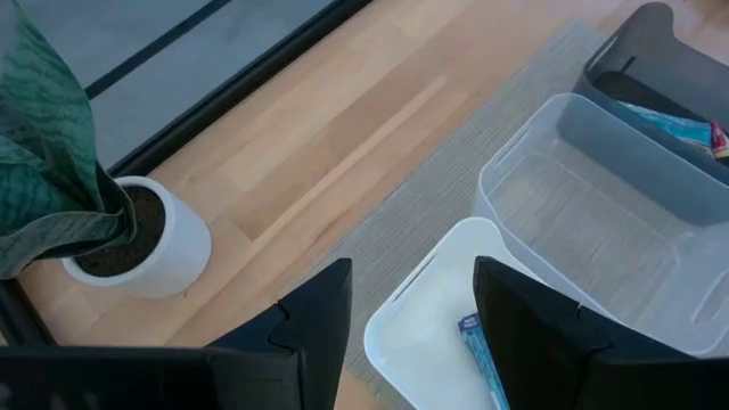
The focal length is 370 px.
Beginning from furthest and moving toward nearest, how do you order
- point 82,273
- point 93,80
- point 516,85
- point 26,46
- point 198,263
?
1. point 93,80
2. point 516,85
3. point 198,263
4. point 82,273
5. point 26,46

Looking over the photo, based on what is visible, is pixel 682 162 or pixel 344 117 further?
pixel 344 117

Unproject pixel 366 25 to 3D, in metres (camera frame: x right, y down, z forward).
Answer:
(-0.002, -0.241, 0.483)

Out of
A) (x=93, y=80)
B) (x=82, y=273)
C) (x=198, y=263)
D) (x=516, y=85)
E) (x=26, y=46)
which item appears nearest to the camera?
(x=26, y=46)

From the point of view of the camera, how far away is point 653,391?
4.2 cm

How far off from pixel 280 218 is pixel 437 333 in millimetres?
190

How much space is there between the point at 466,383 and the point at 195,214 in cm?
29.4

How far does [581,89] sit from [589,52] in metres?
0.174

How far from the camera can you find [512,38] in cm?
47.4

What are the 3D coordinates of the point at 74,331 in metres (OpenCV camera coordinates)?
(-0.271, 0.114, 0.337)

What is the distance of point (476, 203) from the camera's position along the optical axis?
0.309m

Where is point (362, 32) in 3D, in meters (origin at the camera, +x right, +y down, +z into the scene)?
(-0.007, -0.230, 0.478)

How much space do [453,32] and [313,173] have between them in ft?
0.882

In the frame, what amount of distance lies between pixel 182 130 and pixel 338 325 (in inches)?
15.44

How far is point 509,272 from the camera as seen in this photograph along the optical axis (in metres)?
0.090

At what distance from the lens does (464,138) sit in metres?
0.415

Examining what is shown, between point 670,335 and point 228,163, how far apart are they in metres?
0.448

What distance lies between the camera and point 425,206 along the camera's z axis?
15.08 inches

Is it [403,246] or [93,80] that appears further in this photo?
[93,80]

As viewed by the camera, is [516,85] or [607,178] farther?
[516,85]

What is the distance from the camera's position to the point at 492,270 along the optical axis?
0.299ft

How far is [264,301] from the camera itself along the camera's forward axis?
1.140 ft

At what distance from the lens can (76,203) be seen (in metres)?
0.238
